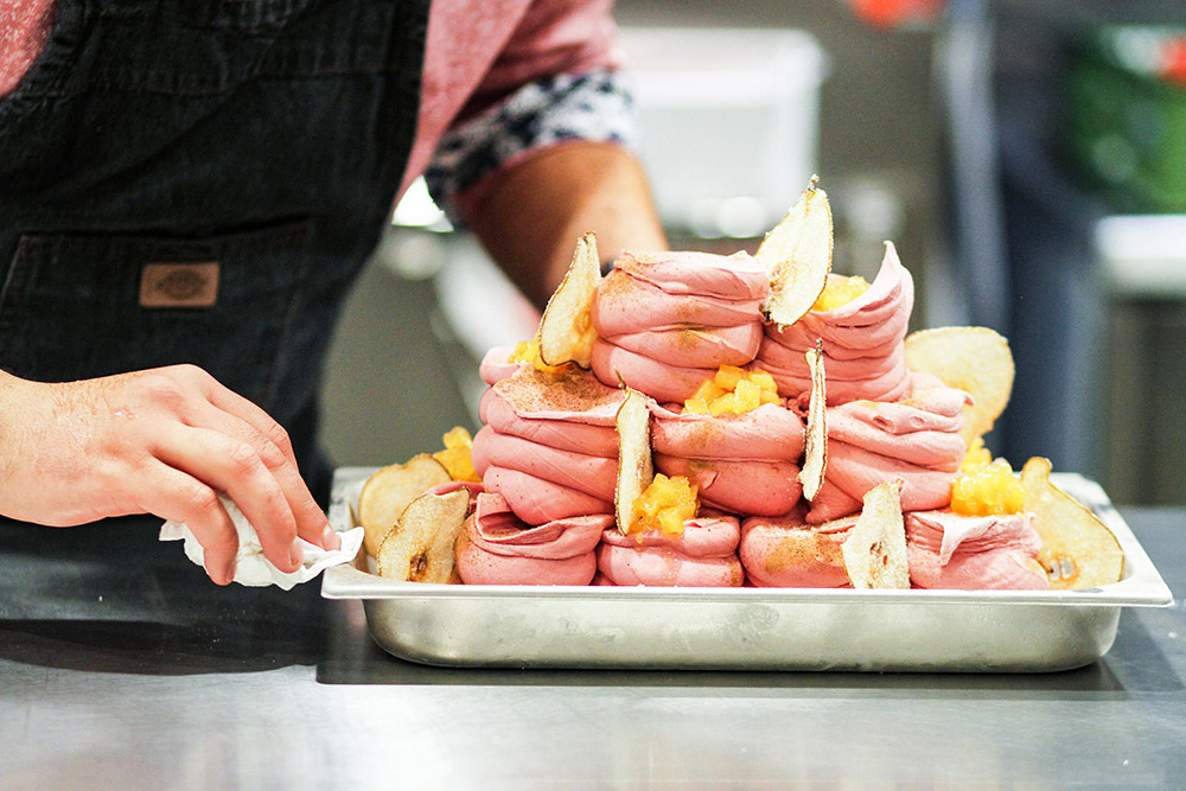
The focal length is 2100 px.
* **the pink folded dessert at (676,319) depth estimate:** 1.28 m
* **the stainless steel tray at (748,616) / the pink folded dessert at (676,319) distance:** 0.19 m
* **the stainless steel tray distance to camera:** 1.24 m
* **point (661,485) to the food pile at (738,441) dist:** 0.05 m
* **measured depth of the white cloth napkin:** 1.25 m
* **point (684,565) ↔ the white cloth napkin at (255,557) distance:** 0.26 m
